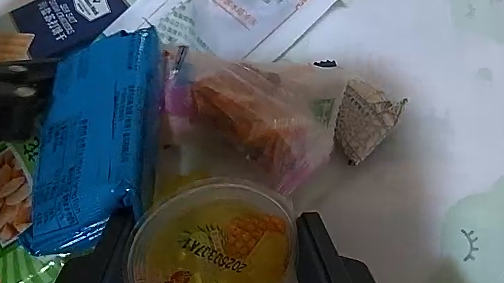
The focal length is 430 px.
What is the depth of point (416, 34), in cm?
17.5
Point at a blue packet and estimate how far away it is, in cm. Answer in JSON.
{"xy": [101, 140], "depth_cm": 13.1}
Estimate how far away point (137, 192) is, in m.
0.117
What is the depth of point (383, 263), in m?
0.116
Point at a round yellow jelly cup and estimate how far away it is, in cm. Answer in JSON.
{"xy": [212, 251], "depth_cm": 10.7}
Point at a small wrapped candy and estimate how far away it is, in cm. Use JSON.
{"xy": [368, 120], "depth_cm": 13.8}
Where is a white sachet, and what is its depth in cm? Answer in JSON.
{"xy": [240, 2], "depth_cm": 18.7}
